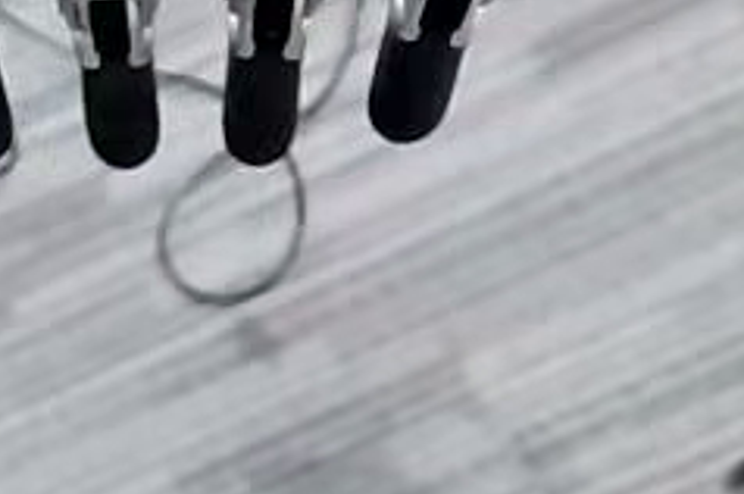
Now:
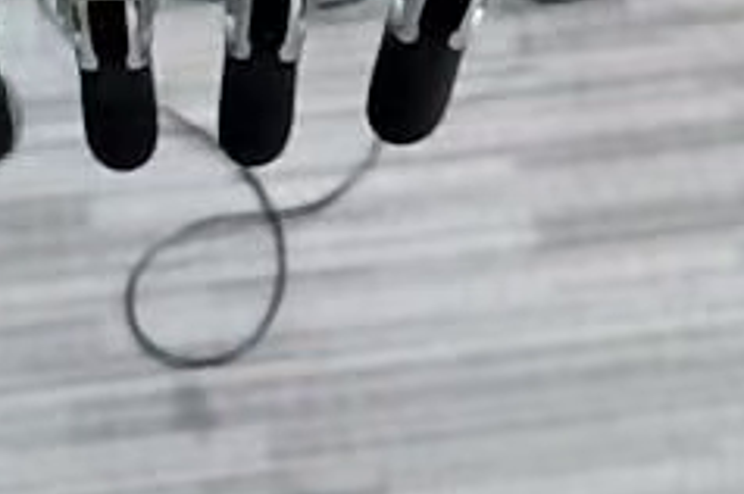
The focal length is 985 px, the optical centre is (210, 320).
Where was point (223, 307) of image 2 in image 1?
[253, 235]
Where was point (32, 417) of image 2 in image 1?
[112, 393]
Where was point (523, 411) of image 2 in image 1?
[568, 238]
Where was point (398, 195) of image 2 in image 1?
hidden
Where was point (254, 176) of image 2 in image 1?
hidden
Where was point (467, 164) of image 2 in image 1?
hidden
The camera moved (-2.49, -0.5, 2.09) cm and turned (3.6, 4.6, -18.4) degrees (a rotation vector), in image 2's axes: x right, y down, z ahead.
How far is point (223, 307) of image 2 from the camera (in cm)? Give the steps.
In image 1: (253, 235)
Lens distortion: small
With the camera's turn undone = (253, 235) rotated by (-3.6, -4.6, 18.4) degrees = (190, 301)
Parallax in x = 190 - 223 = -33 px
Pixels from centre = 190 - 210 = -20 px
Depth = (focal length * move right - pixels from centre * move ahead) / parallax = (985 * (-2.49) - (-20) * 2.09) / (-33) = (-2452.65 - (-41.8)) / (-33) = -2410.85 / (-33) = 73.1 cm
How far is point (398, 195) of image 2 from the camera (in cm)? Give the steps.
In image 1: hidden, so can't triangulate
Estimated depth ≈ 77.3 cm
